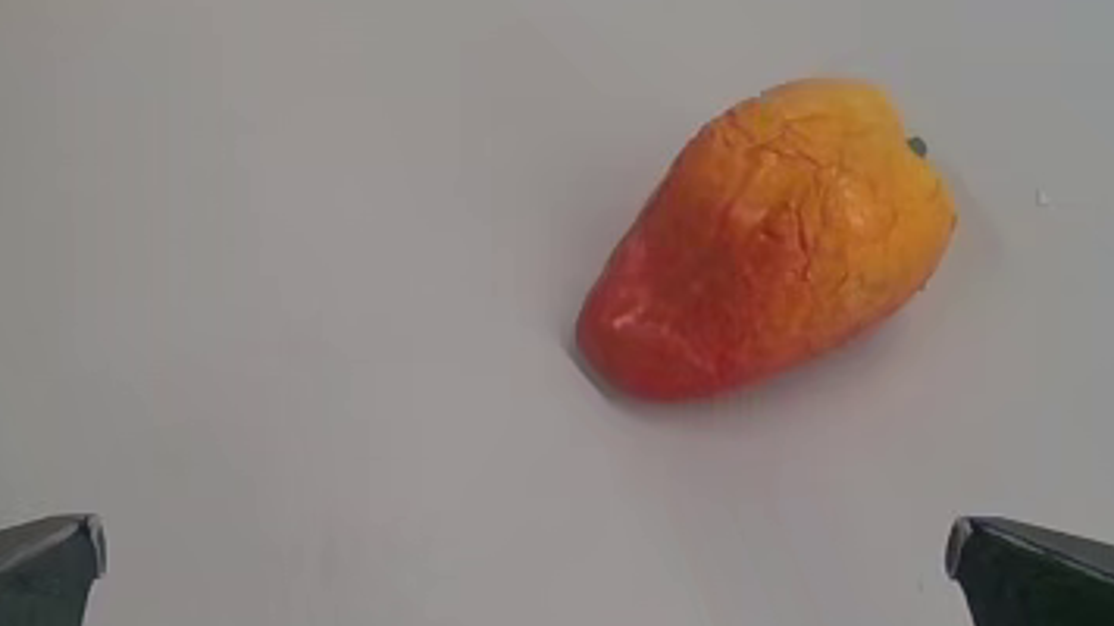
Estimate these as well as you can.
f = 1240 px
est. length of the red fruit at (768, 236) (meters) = 0.07
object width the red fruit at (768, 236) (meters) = 0.04
